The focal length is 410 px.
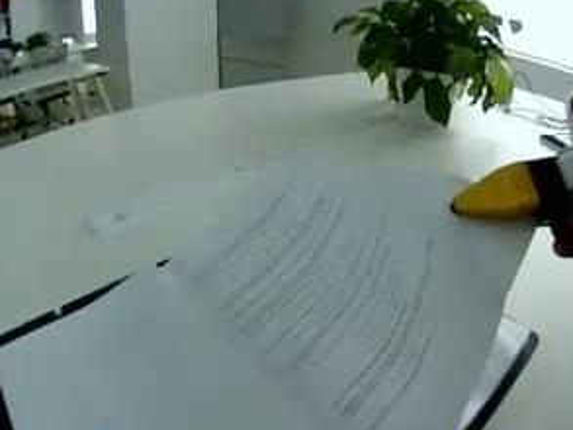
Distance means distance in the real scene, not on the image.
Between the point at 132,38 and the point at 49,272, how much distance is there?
2.539 metres

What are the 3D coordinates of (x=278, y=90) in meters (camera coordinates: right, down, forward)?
(-0.023, -0.363, 1.168)

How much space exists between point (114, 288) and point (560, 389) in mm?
398

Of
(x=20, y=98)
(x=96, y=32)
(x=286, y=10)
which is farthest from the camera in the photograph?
(x=20, y=98)

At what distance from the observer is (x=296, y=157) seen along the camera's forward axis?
66.4cm

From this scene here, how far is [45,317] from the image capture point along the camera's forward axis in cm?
32.4

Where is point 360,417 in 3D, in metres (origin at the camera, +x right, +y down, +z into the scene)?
(0.048, 0.128, 0.237)

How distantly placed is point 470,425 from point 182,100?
1030 millimetres

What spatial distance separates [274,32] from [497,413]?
328.5 cm

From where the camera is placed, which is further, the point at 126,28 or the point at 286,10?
the point at 286,10

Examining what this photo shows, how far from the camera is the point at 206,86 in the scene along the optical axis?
3024 millimetres

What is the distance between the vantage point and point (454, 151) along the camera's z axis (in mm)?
730

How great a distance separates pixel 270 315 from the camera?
32.2cm

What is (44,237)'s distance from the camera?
45.0 centimetres

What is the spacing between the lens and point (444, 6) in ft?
2.456

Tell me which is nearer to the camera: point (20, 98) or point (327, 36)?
point (327, 36)

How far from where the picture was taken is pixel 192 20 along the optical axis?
8.852ft

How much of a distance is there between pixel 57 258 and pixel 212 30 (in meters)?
2.848

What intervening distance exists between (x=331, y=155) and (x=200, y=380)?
1.589ft

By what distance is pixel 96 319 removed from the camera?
0.322 meters

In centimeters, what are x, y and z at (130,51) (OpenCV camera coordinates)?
(-103.7, -111.8, 248.3)

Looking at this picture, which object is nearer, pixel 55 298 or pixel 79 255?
pixel 55 298

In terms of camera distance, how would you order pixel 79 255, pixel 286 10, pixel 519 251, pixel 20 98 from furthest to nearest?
1. pixel 20 98
2. pixel 286 10
3. pixel 79 255
4. pixel 519 251
